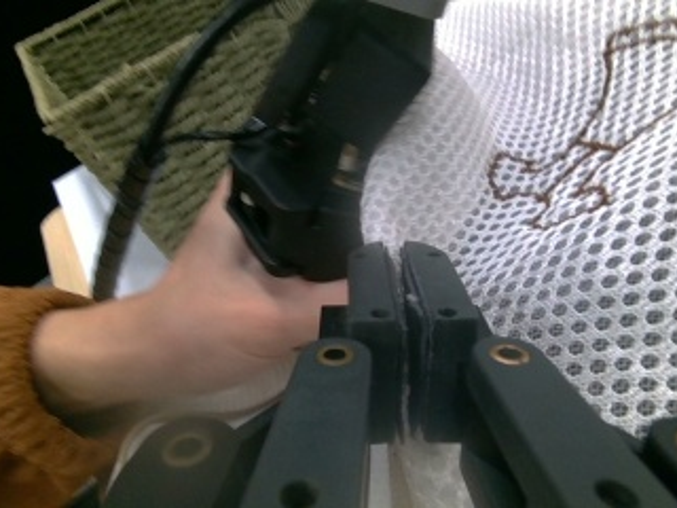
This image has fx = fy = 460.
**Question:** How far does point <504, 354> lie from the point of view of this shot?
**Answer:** 2.9 in.

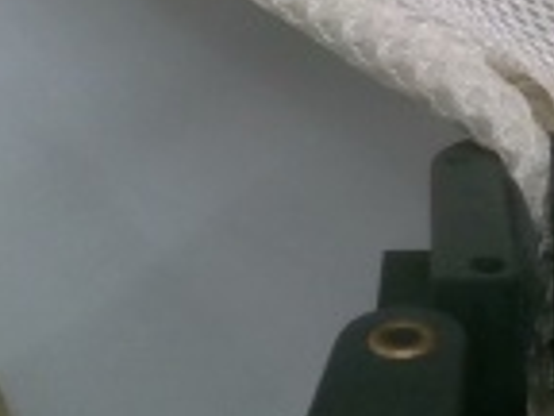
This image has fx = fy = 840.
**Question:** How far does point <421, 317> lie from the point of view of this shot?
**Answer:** 2.9 in.

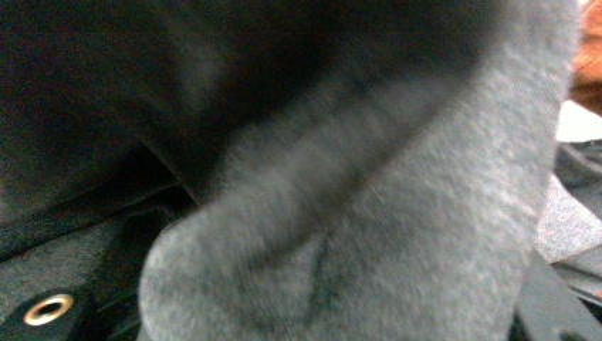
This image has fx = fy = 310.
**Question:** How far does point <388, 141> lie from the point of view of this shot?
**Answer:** 2.5 in.

